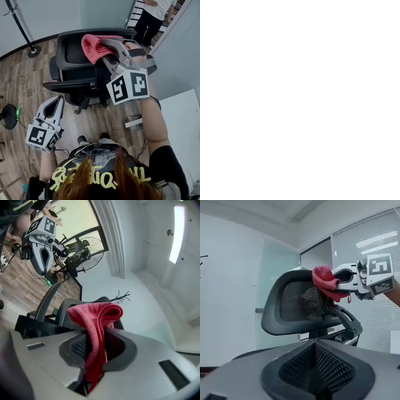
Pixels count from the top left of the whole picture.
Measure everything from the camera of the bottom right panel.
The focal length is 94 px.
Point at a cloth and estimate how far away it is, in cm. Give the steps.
Location: (327, 280)
Endpoints: (316, 267), (340, 300)
Span in the image = sqrt((340 - 316)^2 + (300 - 267)^2) = 41 px
Actual span ≈ 12.1 cm
Distance = focal length * actual span / span in the image = 94 * 12.1 / 41 = 27.7 cm
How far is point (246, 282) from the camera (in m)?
1.358
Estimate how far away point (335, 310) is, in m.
0.239
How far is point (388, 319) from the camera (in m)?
0.885
